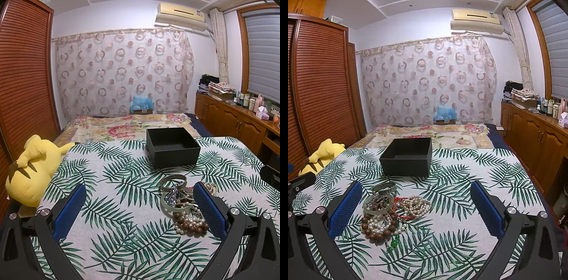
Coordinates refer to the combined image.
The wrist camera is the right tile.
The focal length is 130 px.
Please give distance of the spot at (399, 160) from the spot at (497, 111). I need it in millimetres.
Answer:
Roughly 2227 millimetres.
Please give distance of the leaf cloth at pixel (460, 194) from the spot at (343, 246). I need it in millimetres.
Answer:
Roughly 272 millimetres.
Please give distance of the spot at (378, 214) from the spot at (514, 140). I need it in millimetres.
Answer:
Roughly 1938 millimetres.
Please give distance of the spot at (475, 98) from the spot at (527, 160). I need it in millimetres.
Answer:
Roughly 1247 millimetres.
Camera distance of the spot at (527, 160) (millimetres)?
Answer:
Roughly 1268 millimetres.
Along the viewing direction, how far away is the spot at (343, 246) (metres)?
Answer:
Roughly 0.149 metres.
